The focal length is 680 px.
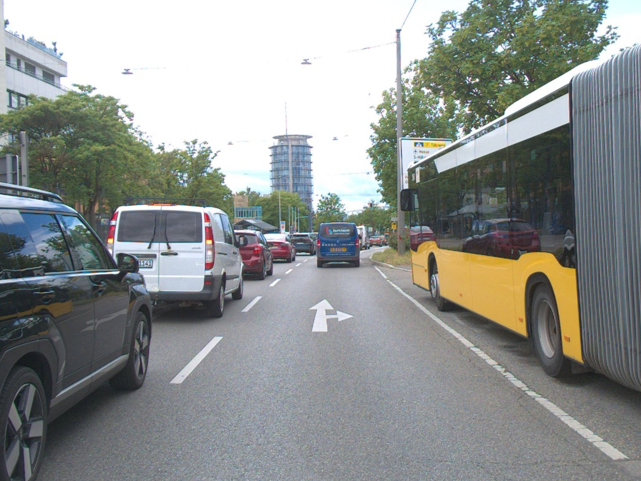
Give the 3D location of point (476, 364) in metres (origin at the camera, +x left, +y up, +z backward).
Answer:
(-1.80, -1.36, -7.80)

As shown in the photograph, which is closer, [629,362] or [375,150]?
[629,362]

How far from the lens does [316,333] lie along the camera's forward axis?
409 inches

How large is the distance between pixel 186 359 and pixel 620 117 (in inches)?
217

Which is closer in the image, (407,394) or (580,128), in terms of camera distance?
(580,128)

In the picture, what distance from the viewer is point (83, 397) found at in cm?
489

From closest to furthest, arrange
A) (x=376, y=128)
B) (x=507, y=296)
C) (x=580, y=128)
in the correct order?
(x=580, y=128)
(x=507, y=296)
(x=376, y=128)

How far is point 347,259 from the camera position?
29.0m

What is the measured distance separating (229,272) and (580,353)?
743cm

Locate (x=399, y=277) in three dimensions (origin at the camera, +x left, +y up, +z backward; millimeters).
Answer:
(-2662, -1163, -22727)

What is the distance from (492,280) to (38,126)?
46.1 meters

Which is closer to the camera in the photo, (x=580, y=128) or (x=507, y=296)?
(x=580, y=128)

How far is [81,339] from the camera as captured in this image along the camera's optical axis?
15.7 feet

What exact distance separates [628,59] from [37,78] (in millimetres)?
78786

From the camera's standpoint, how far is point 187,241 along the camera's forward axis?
36.5ft

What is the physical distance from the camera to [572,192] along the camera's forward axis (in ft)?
20.2

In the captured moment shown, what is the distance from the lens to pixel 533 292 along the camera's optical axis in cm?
762

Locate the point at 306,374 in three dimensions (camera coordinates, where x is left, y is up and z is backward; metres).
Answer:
(0.15, -1.39, -7.49)

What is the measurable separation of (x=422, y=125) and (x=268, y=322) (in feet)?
79.3

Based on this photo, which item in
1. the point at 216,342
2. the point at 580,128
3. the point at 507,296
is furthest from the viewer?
the point at 216,342

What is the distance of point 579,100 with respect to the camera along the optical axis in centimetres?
602

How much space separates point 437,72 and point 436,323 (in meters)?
7.02

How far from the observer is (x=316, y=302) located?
48.4ft
